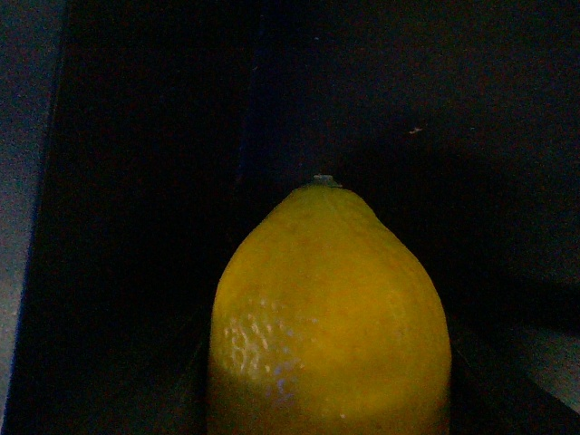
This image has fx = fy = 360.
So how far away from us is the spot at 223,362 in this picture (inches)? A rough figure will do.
3 inches

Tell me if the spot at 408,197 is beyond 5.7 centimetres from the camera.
yes

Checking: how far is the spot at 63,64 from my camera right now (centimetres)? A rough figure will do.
6 centimetres

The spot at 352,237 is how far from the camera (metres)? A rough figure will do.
0.07 metres

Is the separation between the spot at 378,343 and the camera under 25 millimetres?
no

